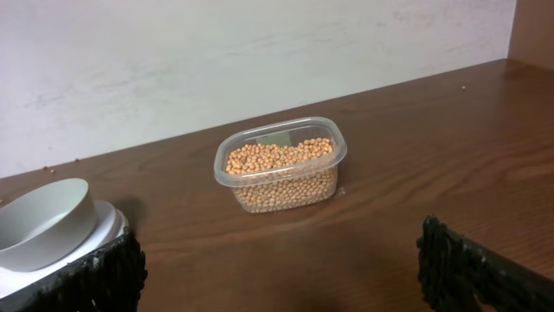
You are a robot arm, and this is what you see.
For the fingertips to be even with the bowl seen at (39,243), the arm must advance 14.2 cm.
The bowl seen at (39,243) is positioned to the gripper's left.
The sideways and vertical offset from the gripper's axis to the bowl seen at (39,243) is 23.5 cm to the left and 12.5 cm down.
